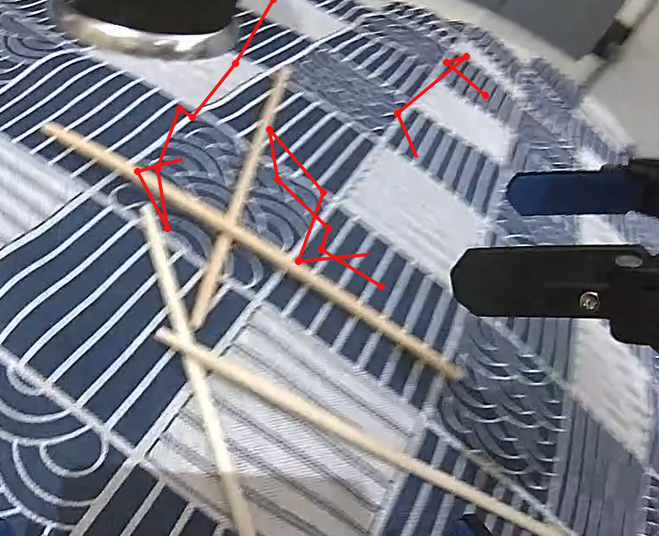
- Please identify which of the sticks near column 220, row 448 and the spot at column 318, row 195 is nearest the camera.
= sticks near column 220, row 448
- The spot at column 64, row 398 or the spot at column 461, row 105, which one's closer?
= spot at column 64, row 398
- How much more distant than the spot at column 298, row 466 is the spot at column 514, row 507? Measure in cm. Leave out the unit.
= 3
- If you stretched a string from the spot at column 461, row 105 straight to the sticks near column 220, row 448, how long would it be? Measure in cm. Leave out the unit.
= 34
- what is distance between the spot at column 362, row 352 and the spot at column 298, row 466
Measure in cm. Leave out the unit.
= 5
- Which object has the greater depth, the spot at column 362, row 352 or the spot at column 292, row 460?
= spot at column 362, row 352
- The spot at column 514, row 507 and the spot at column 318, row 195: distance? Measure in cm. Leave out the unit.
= 16
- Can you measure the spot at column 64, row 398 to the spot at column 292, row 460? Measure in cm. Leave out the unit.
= 7
